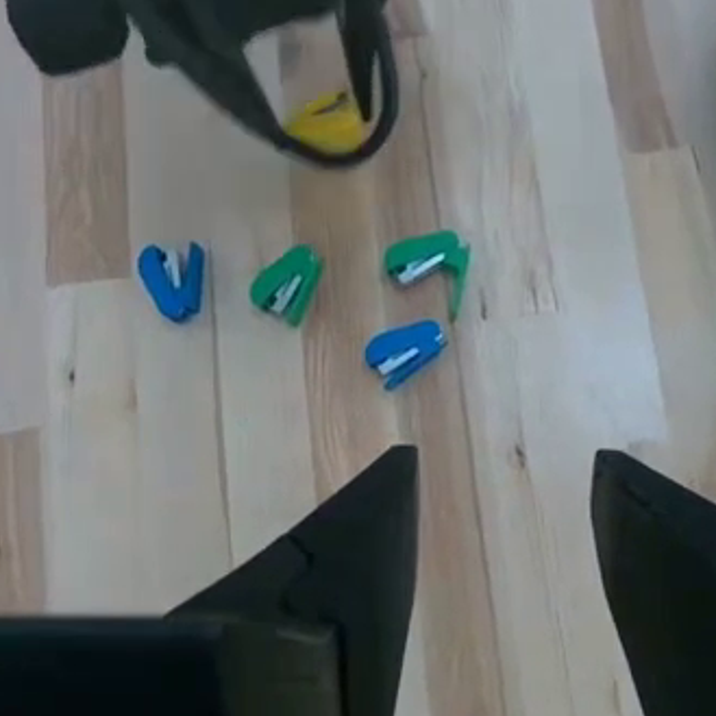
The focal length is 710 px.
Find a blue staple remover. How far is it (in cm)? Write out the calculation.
Location: (408, 344)
Opposite edges: (377, 370), (437, 323)
Size in pixels = √((437 − 377)² + (370 − 323)²) = 76 px
Physical size ≈ 3.7 cm
Distance = focal length × physical size / size in pixels = 710 × 3.7 / 76 = 34.6 cm
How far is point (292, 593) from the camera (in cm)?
6.2
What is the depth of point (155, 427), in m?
0.355
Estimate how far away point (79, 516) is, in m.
0.349
